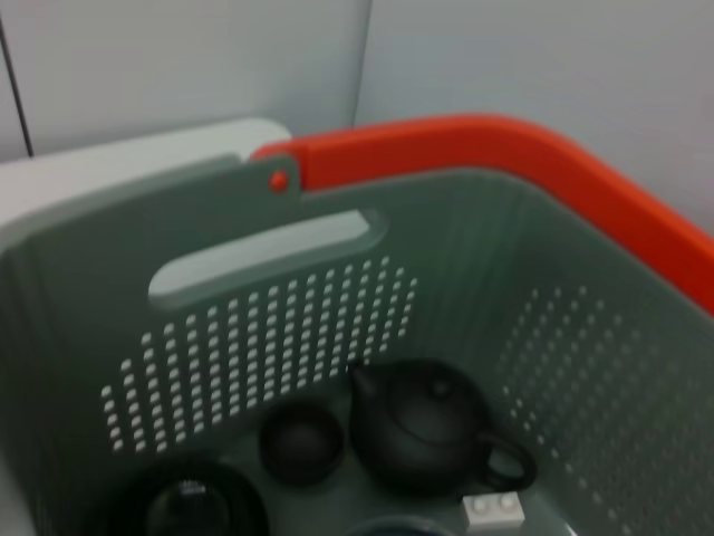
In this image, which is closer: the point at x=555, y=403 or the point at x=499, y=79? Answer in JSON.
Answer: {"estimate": "point at x=555, y=403"}
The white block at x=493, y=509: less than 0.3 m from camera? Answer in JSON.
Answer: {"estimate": false}
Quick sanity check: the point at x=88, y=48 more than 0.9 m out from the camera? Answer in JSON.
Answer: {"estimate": false}
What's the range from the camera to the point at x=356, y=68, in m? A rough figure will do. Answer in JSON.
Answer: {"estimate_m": 0.67}
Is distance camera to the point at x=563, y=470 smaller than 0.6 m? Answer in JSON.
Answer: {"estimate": true}
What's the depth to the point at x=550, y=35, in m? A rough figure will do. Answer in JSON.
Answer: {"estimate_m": 0.47}
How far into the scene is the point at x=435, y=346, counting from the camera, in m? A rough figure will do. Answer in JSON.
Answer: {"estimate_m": 0.41}
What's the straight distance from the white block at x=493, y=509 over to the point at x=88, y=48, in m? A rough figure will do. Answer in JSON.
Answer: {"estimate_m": 0.45}
